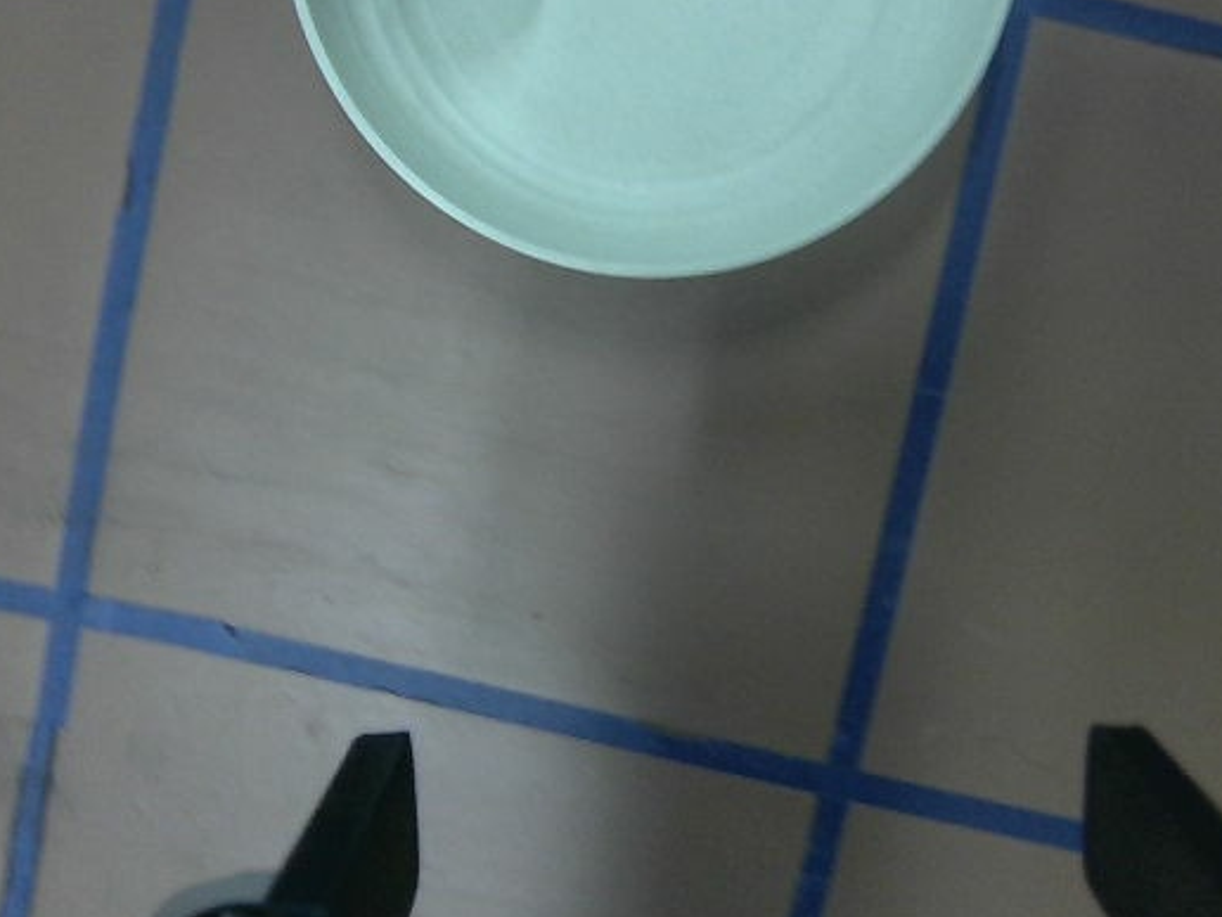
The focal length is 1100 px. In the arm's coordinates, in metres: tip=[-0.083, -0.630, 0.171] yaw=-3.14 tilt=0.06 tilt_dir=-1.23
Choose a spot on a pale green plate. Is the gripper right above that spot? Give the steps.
Pale green plate: at (742, 13)
Going straight down, the gripper lands at: (710, 522)
Offset right in the image ≈ 0.009 m
Offset up in the image ≈ 0.149 m
Image right, in the arm's axes = (cos(yaw), sin(yaw)) = (cos(-3.14), sin(-3.14)) = (-1.000, -0.002)
Image up, in the arm's axes = (-sin(yaw), cos(yaw)) = (0.002, -1.000)
Move = offset right × image right + offset up × image up = 0.009 × (-1.000, -0.002) + 0.149 × (0.002, -1.000) = (-0.009, -0.149) m
New position = tip + move = (-0.083, -0.630) + (-0.009, -0.149) = (-0.092, -0.779) m
Length of the move = √((-0.009)² + (-0.149)²) = 0.149 m
Lined up (within 0.02 m)? 0.149 ≥ 0.02, so no
